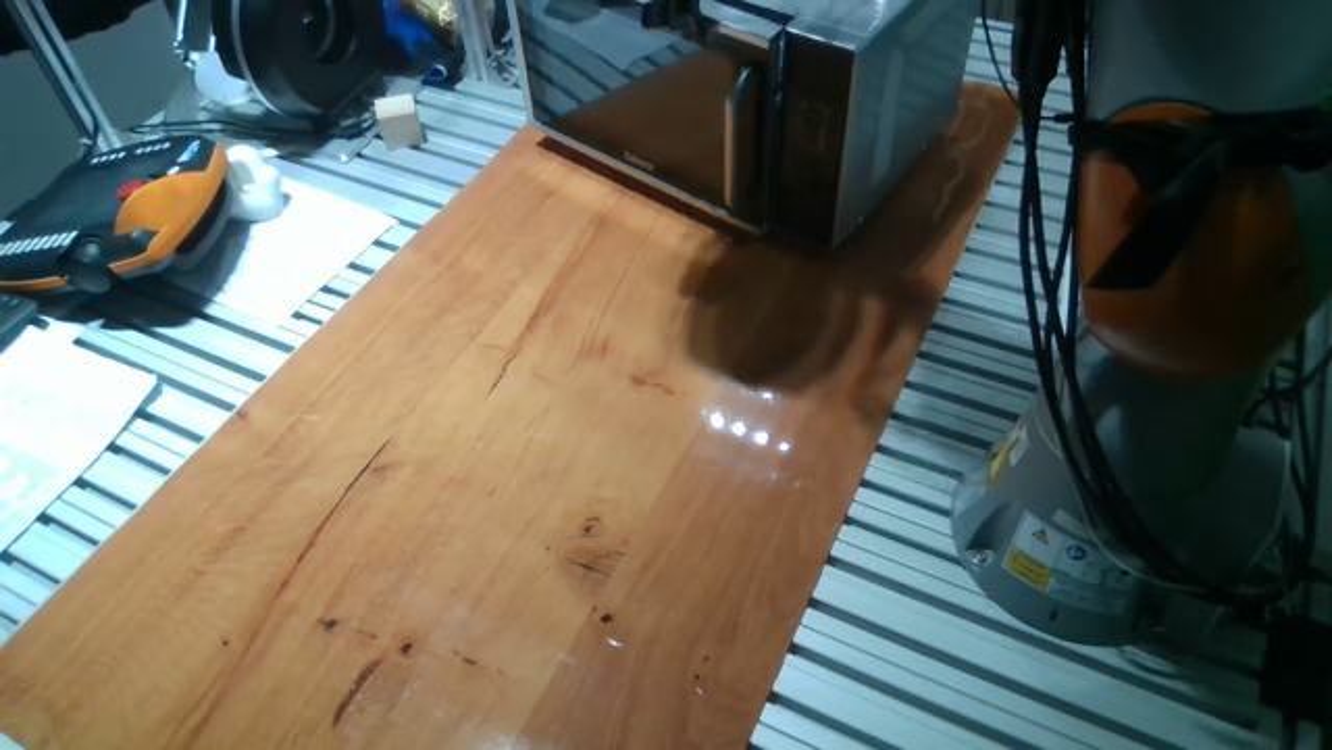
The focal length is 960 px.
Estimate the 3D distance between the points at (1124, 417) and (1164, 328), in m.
0.178
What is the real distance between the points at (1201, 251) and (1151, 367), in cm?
7.0
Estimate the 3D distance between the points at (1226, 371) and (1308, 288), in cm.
5.5
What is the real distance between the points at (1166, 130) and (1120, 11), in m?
0.064
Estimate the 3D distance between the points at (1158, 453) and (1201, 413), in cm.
13.4
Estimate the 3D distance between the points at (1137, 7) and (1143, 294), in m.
0.144
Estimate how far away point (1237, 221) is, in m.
0.469
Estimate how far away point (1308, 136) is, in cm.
45.5
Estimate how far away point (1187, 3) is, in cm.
45.3
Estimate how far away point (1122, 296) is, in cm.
51.2
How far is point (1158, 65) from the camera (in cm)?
47.1
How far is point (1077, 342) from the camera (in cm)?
55.5
